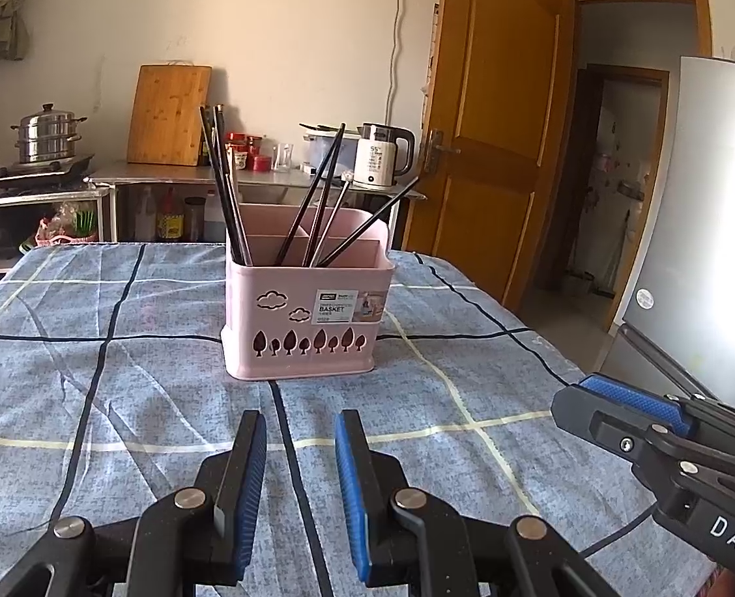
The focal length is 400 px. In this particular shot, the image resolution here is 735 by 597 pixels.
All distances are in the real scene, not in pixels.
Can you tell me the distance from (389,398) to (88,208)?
1279 mm

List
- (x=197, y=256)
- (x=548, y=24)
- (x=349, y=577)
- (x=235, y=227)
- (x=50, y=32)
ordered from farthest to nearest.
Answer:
(x=548, y=24) → (x=50, y=32) → (x=197, y=256) → (x=235, y=227) → (x=349, y=577)

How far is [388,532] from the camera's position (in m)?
0.07

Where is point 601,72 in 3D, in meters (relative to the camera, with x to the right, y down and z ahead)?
(1.979, -1.824, 2.472)

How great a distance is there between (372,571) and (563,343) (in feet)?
8.51

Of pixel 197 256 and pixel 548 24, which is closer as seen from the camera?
pixel 197 256

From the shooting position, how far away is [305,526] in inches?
8.65

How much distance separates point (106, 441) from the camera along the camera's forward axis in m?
0.23

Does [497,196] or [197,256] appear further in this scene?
[497,196]

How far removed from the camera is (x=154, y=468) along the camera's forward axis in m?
0.23

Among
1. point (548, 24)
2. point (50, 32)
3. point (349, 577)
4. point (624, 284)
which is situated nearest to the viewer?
point (349, 577)

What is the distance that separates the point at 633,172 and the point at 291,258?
4157 mm

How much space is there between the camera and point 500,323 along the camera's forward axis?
55.9 centimetres

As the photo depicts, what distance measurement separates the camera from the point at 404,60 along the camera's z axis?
1664 mm

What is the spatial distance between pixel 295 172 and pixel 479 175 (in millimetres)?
788

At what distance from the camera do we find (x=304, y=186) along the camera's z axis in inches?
51.47

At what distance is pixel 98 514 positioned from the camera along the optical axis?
0.584 ft

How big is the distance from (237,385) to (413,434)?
0.16m

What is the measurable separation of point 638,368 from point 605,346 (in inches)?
71.96

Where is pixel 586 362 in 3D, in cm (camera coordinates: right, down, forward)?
(134.0, 35.9, 214.4)

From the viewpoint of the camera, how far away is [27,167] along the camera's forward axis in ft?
3.07

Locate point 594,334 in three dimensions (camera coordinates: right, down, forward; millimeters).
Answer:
(1665, 233, 2572)

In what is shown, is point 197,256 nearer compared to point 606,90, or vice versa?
point 197,256
